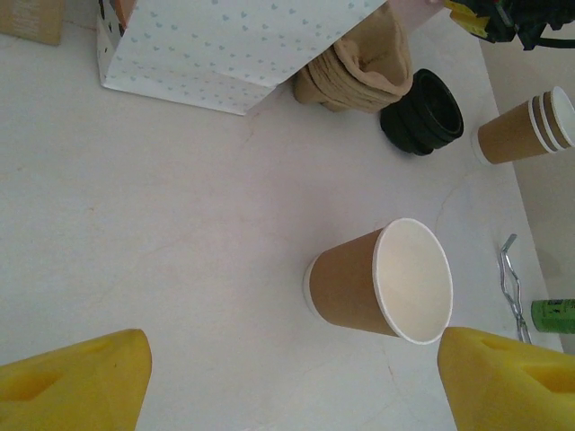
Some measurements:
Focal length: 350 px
[request] To push the tan cup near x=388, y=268 toward the gripper, which side of it should your hand go on, left or right, as seen from the camera?
[reply] Right.
[request] If you stood in front of the camera, facing it, which way, right or left, would you turn your head to look straight at the tan cup?
[reply] Left.
